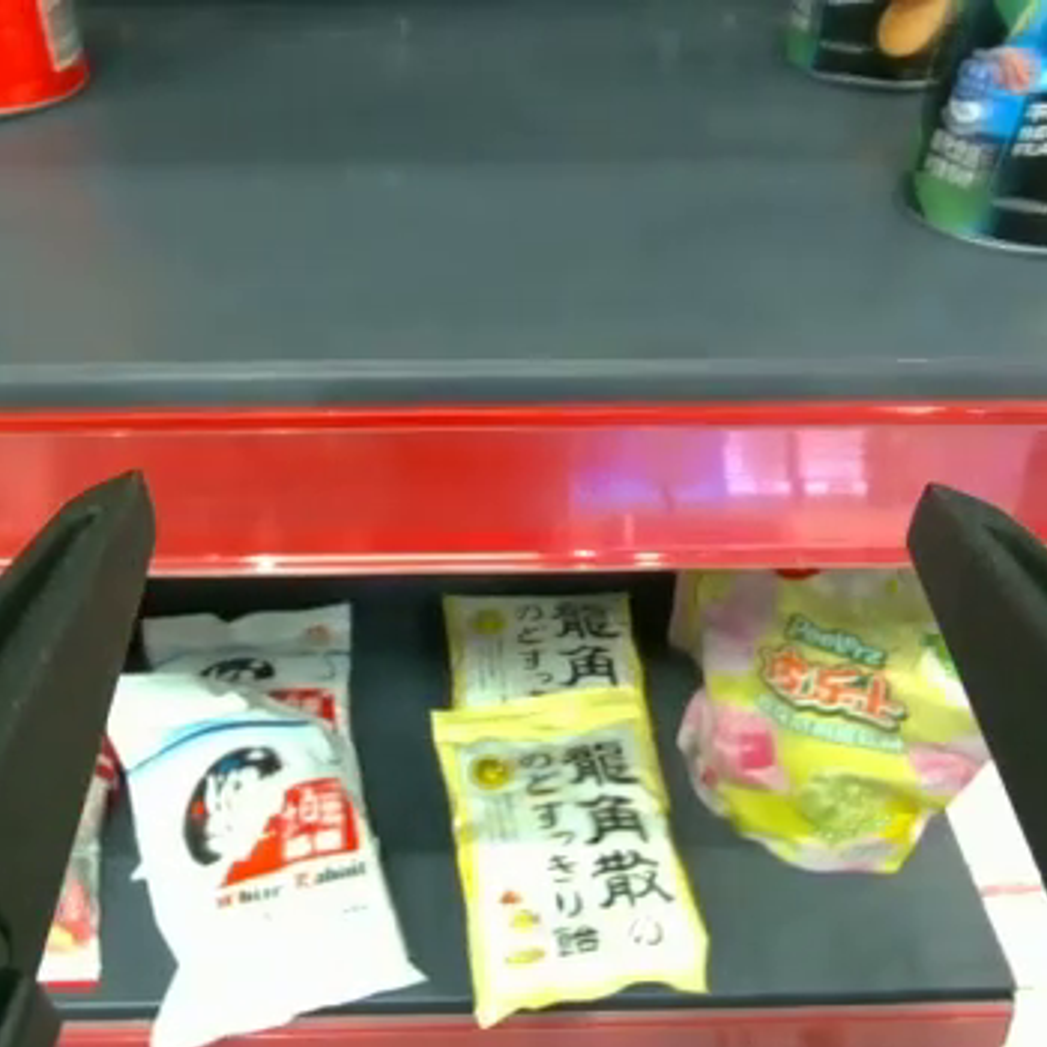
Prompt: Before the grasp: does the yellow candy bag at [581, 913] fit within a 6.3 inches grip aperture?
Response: Yes.

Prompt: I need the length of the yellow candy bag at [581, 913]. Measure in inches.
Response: ~6.8 inches.

